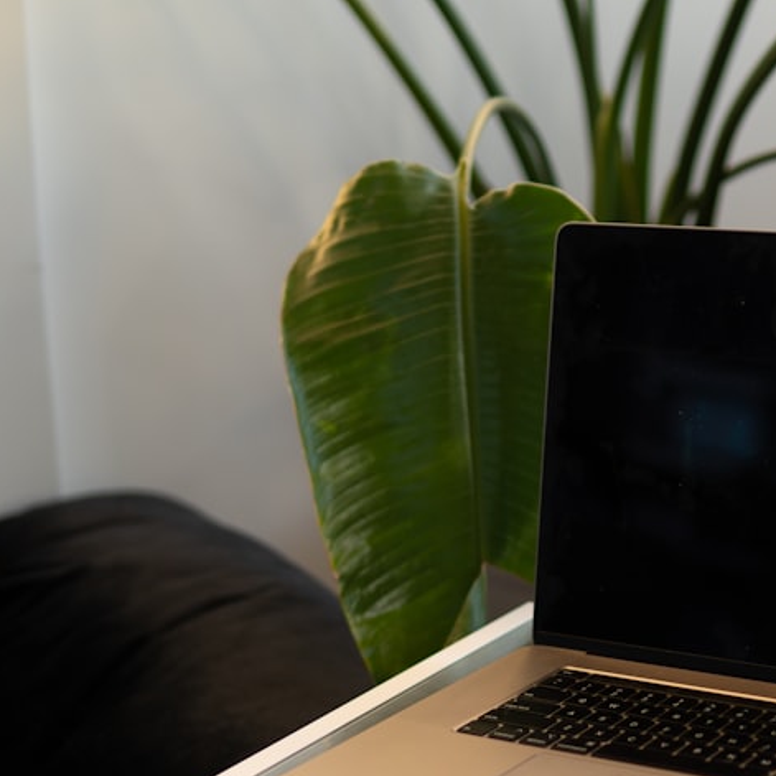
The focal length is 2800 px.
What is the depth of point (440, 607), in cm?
172.6
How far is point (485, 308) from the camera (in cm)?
174.6
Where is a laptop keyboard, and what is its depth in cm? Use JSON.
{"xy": [755, 740], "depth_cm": 142.0}
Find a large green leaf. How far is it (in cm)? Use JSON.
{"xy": [420, 396], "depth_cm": 172.7}
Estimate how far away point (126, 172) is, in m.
2.30
